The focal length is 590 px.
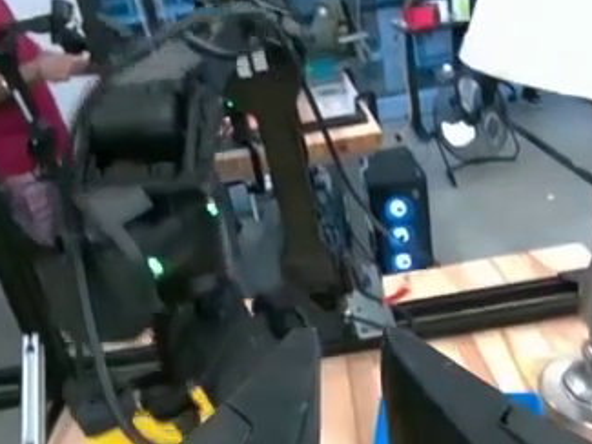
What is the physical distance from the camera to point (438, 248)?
2918 millimetres

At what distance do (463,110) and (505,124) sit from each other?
0.286 m

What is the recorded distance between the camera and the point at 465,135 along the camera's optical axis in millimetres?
3817

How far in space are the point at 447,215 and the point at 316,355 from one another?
3285mm

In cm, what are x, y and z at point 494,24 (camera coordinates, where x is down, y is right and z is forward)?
(-14.6, 14.7, 44.3)

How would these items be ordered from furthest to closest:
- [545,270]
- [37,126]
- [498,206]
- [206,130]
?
[498,206] > [37,126] > [545,270] > [206,130]

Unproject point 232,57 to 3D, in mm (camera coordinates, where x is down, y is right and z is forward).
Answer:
(-122, -47, 450)

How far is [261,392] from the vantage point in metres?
0.078

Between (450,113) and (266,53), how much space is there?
3551 millimetres

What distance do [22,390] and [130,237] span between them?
1.979 feet

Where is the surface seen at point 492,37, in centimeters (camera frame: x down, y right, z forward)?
(-13.6, 14.6, 44.2)

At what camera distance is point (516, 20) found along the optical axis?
42.4 centimetres

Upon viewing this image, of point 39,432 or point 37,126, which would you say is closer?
point 39,432

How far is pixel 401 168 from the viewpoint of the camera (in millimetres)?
2523

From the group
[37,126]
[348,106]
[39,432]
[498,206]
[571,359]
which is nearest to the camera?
[571,359]

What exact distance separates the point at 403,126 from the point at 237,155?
326.0 cm

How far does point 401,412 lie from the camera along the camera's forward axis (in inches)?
3.51

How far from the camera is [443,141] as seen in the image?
3.857m

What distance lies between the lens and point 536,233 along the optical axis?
288.0 centimetres

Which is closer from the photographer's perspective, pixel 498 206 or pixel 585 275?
pixel 585 275

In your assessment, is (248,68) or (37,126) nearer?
(248,68)

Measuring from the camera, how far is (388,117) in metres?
4.788

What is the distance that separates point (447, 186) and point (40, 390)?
3189mm
